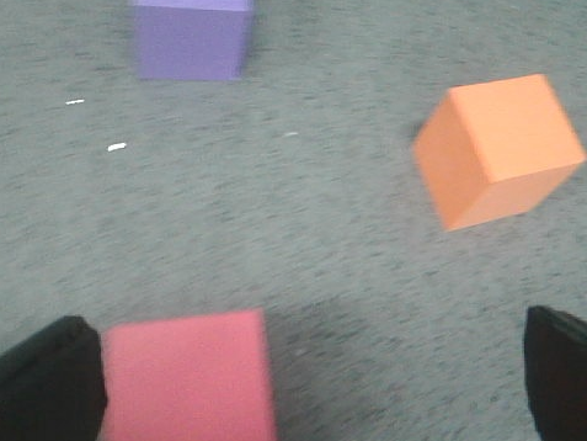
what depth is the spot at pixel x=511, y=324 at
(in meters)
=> 0.338 m
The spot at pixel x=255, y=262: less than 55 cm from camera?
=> yes
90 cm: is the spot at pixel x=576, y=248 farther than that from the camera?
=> no
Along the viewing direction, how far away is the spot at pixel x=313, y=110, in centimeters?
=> 38.0 cm
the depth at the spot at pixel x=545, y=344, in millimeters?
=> 93 mm
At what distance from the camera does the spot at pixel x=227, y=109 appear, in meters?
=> 0.369 m
